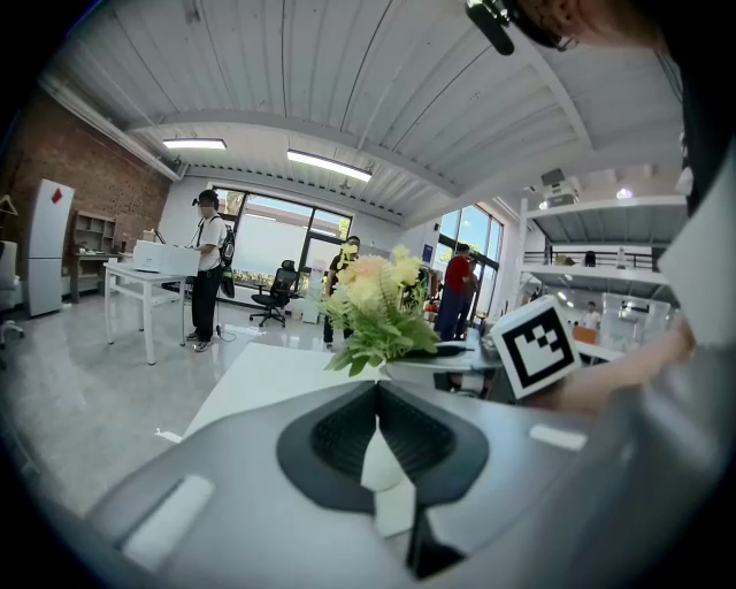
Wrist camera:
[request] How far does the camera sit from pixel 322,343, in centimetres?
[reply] Around 248.5 cm.
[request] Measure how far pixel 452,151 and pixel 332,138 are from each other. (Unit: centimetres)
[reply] Around 145.7 cm.
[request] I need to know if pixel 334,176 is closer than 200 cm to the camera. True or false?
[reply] False.
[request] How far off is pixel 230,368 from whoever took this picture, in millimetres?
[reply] Around 377 mm.
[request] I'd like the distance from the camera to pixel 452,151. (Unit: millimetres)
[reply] Around 1646 mm.
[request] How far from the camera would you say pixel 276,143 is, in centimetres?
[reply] Around 193.7 cm.
